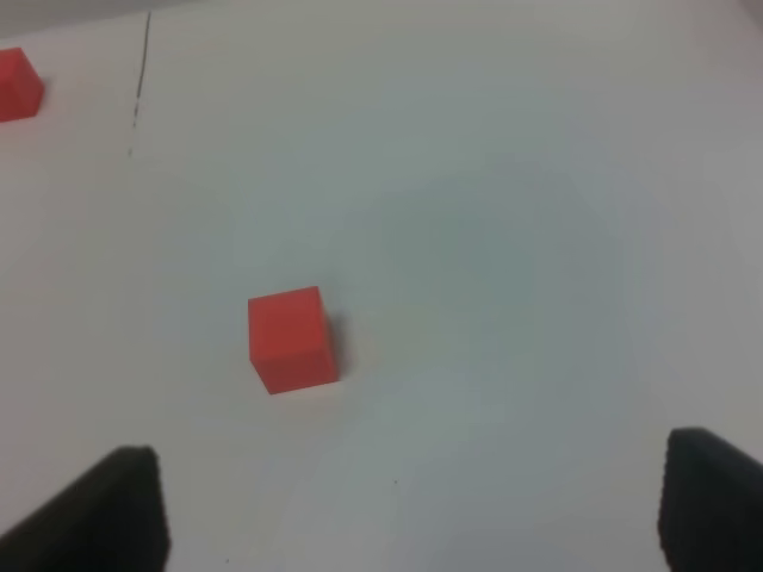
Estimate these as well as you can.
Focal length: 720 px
**Relative to my fingertips, how far to the side is the red block at (290, 339), in m? Use a full sentence.**
I need to move sideways to line up with the red block at (290, 339), and the move is 0.043m left.

**How much reach is still needed along the approach axis to get level with the red block at (290, 339), in m? Use a full sentence.**
Depth-wise, along the approach, the red block at (290, 339) lies in front of the fingers by 0.235m.

